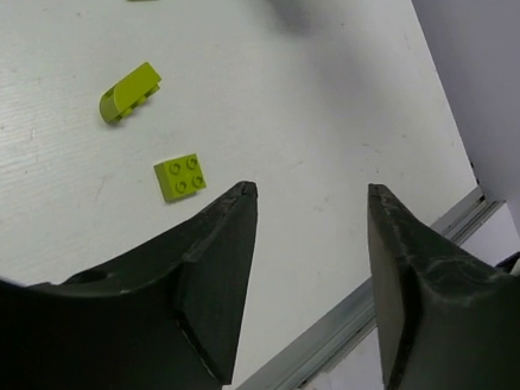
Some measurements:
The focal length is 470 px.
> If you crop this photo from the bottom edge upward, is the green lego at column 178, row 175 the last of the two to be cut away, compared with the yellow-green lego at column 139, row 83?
no
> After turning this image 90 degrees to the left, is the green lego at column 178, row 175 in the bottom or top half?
bottom
